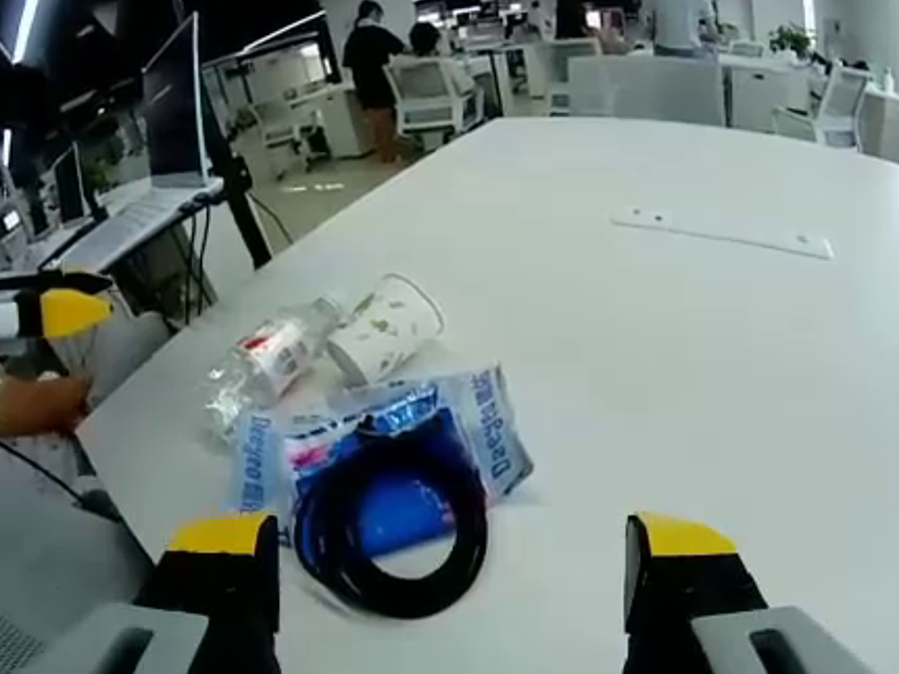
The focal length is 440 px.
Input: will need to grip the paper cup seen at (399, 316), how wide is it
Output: 5.6 centimeters
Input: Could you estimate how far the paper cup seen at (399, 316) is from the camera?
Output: 34.5 centimeters
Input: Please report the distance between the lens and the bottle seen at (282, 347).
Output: 35.5 centimeters
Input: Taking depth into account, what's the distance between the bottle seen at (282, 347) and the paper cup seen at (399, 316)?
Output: 10.4 centimeters
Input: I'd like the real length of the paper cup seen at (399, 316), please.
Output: 9.0 centimeters
